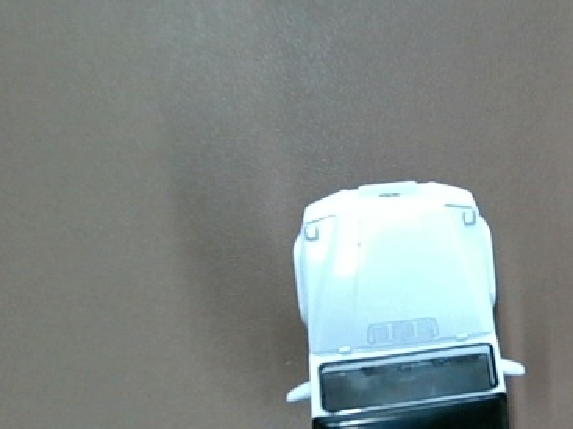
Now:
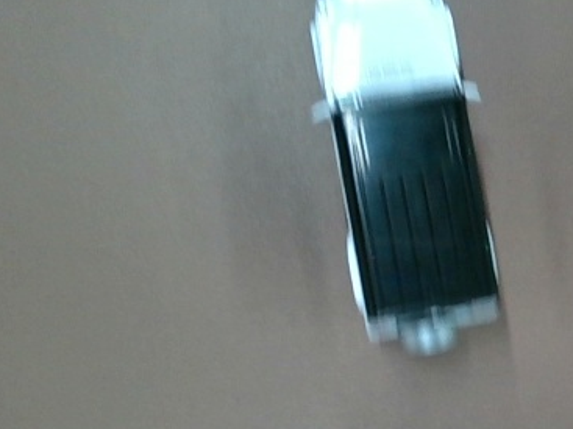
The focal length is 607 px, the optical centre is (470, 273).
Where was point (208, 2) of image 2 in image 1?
[141, 278]
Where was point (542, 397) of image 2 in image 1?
out of view
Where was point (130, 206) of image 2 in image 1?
out of view
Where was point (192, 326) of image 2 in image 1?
out of view
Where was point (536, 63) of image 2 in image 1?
out of view
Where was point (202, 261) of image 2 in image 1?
out of view
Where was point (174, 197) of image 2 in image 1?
out of view
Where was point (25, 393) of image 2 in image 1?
out of view
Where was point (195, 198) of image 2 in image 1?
out of view
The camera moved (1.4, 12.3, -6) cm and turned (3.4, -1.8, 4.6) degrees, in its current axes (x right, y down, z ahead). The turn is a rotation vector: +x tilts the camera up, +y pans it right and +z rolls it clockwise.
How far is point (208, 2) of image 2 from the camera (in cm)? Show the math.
In image 1: (141, 278)
Lens distortion: small
Without the rotation = (141, 278) rotated by (-3.4, 1.8, -4.6) degrees = (167, 339)
Parallax in y = 339 - 2 = 337 px
Pixels from centre = 339 - 273 = 66 px
Depth = (focal length * move down - pixels from centre * move ahead) / parallax = (607 * 12.3 - 66 * (-6)) / 337 = (7466.1 - (-396)) / 337 = 7862.1 / 337 = 23.3 cm
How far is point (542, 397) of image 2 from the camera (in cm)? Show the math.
In image 1: out of view, so can't triangulate
Estimated depth ≈ 24.6 cm
